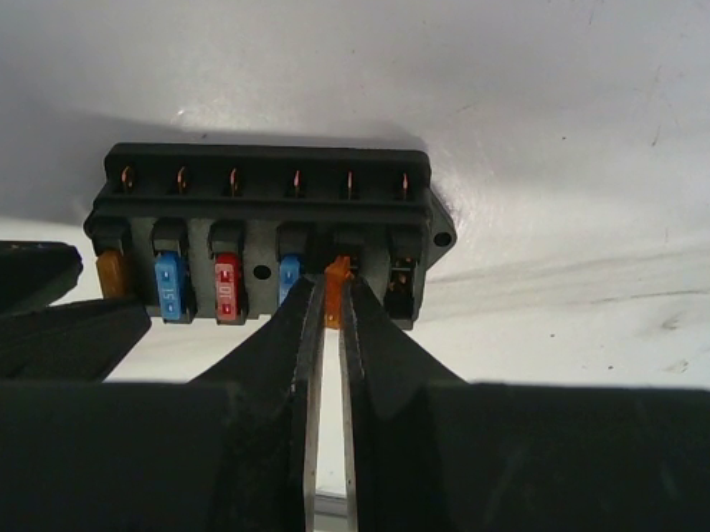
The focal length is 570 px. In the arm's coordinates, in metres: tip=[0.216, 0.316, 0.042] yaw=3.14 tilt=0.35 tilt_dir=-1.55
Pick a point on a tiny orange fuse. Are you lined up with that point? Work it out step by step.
Tiny orange fuse: at (340, 270)
Going straight down, the gripper lands at: (322, 269)
Offset right in the image ≈ 0.005 m
Offset up in the image ≈ 0.004 m
Image right, in the arm's axes = (cos(yaw), sin(yaw)) = (cos(3.14), sin(3.14)) = (-1.000, 0.002)
Image up, in the arm's axes = (-sin(yaw), cos(yaw)) = (-0.002, -1.000)
Move = offset right × image right + offset up × image up = 0.005 × (-1.000, 0.002) + 0.004 × (-0.002, -1.000) = (-0.005, -0.004) m
New position = tip + move = (0.216, 0.316) + (-0.005, -0.004) = (0.211, 0.312) m
Distance to move = √((-0.005)² + (-0.004)²) = 0.006 m
Lined up (within 0.02 m)? 0.006 < 0.02, so yes
